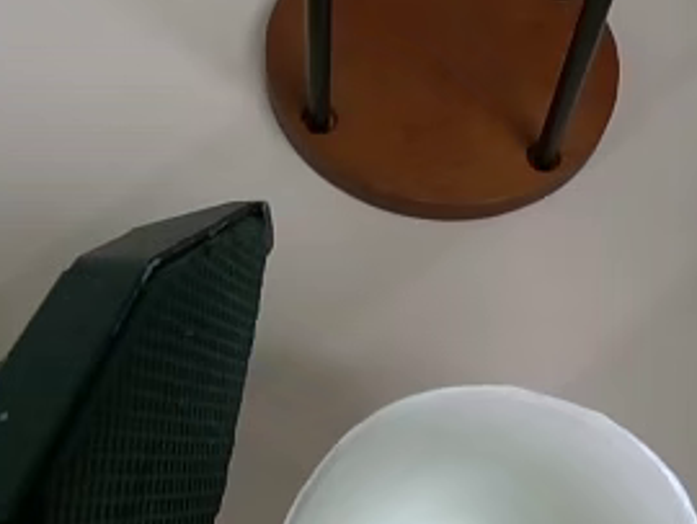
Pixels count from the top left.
**In three-dimensional space, how far apart are the surface at 308,99 and the surface at 561,342?**
9.5 cm.

**Could you figure out which of the surface at 308,99 and the surface at 422,422 is farther away?**
The surface at 308,99.

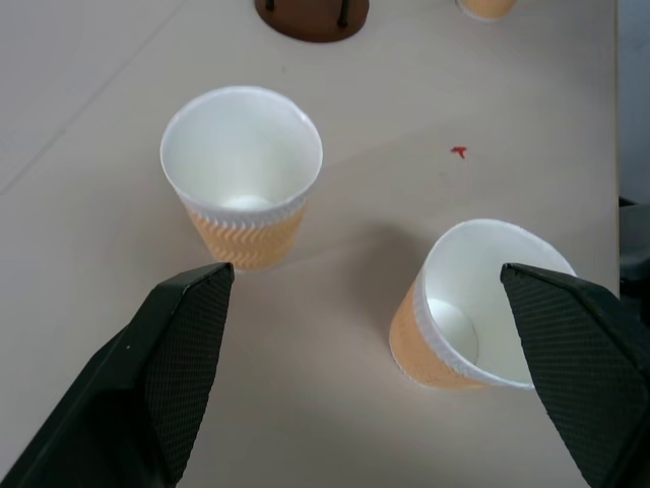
**In three-dimensional space, how far apart are the surface at 24,287 and the surface at 569,354?**
26.6 cm.

**Could you figure out which of the surface at 24,287 and the surface at 569,354 is farther away?**
The surface at 24,287.

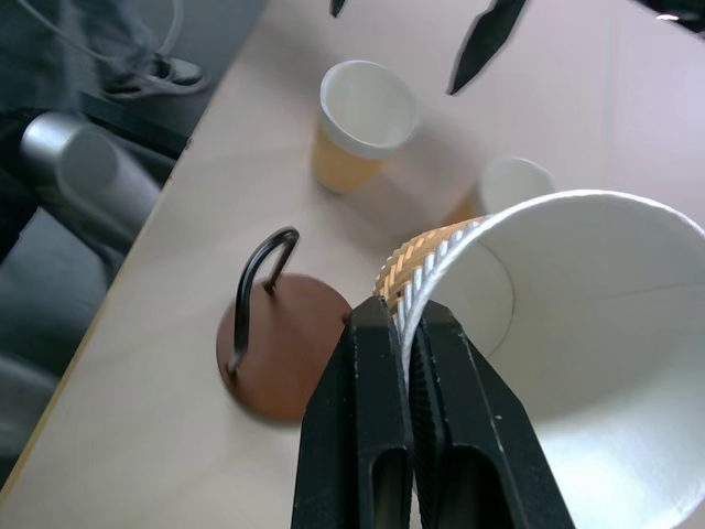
**In three-dimensional space, how far apart are the surface at 326,151 and the surface at 500,175?**
13.0 cm.

**Could you figure out which of the surface at 110,326 and the surface at 598,345 is farther away?**
The surface at 110,326.

